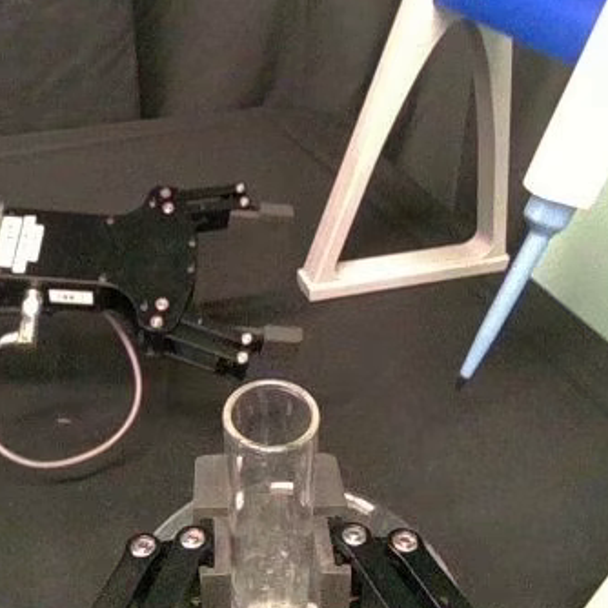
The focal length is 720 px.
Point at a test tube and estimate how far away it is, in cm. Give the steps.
Location: (272, 415)
Opposite edges: (230, 500), (312, 500)
Apparent size = 312 − 230 = 82 px
Physical size ≈ 1.6 cm
Distance = focal length × physical size / apparent size = 720 × 1.6 / 82 = 14.0 cm
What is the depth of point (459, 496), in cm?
38.0
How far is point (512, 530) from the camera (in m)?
0.362
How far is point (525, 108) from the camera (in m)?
0.798
